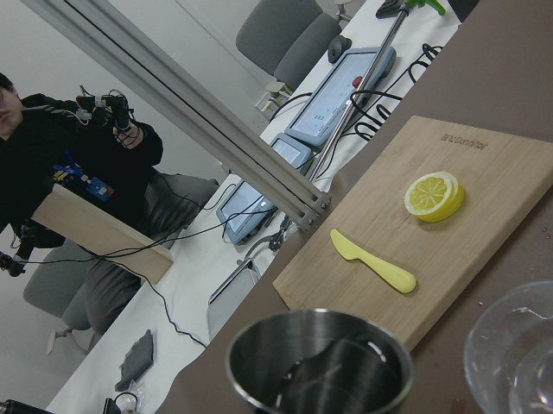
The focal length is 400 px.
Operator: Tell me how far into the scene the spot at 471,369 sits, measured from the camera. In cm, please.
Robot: It's about 16.5 cm away.
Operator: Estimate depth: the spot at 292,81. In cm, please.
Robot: The depth is 195.7 cm.
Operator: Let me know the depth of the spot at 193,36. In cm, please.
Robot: I'd estimate 230.4 cm.
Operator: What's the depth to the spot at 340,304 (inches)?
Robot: Estimated at 19.1 in.
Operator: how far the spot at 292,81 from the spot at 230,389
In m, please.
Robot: Roughly 1.652 m in a straight line.
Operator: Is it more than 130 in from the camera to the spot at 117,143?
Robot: no
